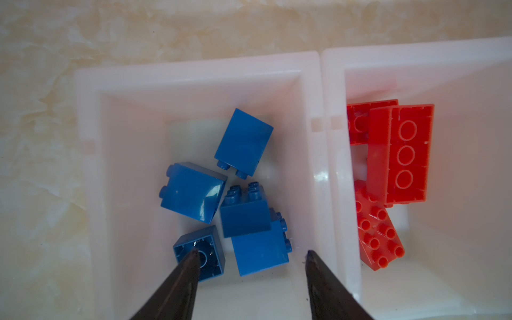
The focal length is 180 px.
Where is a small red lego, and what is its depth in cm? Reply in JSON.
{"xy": [381, 248], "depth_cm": 15.1}
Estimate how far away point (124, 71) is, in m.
0.086
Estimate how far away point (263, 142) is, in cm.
13.6
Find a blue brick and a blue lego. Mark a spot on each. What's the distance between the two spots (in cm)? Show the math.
Blue brick: pixel (262, 249), depth ≈ 13.4 cm
Blue lego: pixel (244, 141), depth ≈ 13.5 cm
Gap across the image ≈ 7.7 cm
Depth gap = 13.5 - 13.4 = 0.1 cm
Distance = √(gap across the image² + depth gap²) = √(7.7² + 0.1²) = 7.7 cm
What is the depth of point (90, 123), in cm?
8.7
